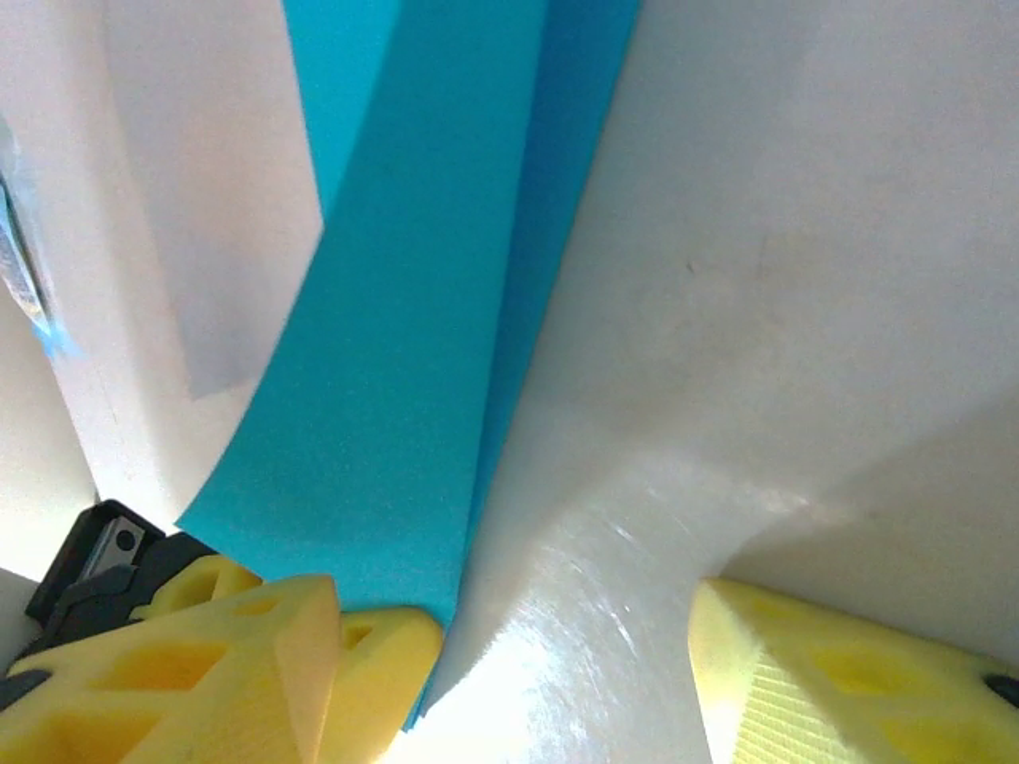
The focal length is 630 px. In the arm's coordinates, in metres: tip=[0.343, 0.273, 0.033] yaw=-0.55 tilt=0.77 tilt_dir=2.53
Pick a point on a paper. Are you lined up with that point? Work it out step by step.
Paper: pixel (422, 382)
Going straight down, the gripper lands at: (595, 545)
Offset right in the picture ≈ -0.029 m
Offset up in the picture ≈ 0.026 m
Picture right, in the arm's axes = (cos(yaw), sin(yaw)) = (cos(-0.55), sin(-0.55)) = (0.853, -0.523)
Picture up, in the arm's axes = (-sin(yaw), cos(yaw)) = (0.523, 0.853)
Move = offset right · picture right + offset up · picture up = -0.029 · (0.853, -0.523) + 0.026 · (0.523, 0.853) = (-0.011, 0.037) m
New position = tip + move = (0.343, 0.273) + (-0.011, 0.037) = (0.332, 0.310) m
Distance to move = √((-0.011)² + 0.037²) = 0.039 m
Lined up (within 0.02 m)? 0.039 ≥ 0.02, so no
